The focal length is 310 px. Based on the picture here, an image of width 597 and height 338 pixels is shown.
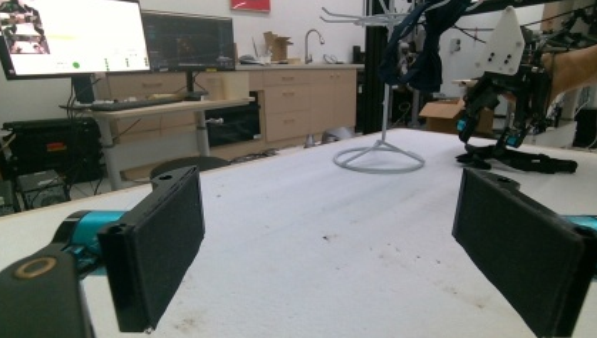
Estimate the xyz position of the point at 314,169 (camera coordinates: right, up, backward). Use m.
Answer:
(0.022, 0.000, -0.443)

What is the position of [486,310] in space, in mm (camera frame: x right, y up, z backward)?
(108, -81, -177)

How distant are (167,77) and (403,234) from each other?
2.56 meters

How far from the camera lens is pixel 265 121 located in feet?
10.02

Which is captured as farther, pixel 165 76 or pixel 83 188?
pixel 165 76

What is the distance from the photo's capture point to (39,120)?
217.1 cm

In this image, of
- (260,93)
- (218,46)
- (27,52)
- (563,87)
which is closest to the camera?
(563,87)

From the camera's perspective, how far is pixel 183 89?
2.50 metres

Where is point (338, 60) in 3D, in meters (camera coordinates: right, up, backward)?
(0.468, 1.276, -3.623)

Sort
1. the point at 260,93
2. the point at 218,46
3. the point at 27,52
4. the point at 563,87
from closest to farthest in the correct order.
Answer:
the point at 563,87
the point at 27,52
the point at 218,46
the point at 260,93

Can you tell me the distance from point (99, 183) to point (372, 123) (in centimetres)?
213.0

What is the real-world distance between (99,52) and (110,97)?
34.45 inches

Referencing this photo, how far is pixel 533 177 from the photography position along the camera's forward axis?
15.38 inches

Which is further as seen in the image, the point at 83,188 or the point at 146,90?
the point at 146,90

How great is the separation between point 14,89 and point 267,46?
2092mm

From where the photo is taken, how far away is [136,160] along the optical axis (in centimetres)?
178.5

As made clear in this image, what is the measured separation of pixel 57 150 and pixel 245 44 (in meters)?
1.81

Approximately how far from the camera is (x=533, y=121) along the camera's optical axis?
1.310 feet

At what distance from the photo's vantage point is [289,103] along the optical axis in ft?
10.37

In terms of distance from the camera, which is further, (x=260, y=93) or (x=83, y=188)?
(x=260, y=93)

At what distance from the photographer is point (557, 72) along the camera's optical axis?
0.39m

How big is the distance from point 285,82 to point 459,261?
3.01 m

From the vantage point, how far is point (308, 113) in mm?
3319
